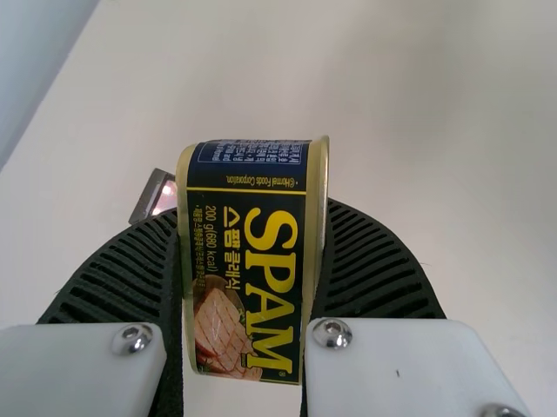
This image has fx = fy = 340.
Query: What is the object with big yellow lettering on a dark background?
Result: It is a can of Spam.
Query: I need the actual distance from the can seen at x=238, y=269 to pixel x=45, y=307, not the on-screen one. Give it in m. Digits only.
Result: 0.35
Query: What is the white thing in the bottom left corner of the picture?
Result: It is a white part of the gripper.
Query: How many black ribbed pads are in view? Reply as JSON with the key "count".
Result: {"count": 2}
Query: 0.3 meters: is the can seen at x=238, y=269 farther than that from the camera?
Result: no
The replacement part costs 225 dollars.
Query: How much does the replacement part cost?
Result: The replacement part costs 225 dollars.
